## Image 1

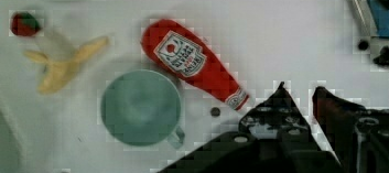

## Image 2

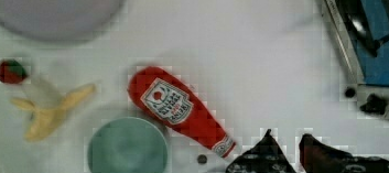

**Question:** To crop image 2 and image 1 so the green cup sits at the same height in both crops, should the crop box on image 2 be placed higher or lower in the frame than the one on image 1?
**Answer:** Lower

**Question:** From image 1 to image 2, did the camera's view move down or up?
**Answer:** Up

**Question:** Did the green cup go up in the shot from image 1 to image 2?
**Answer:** No

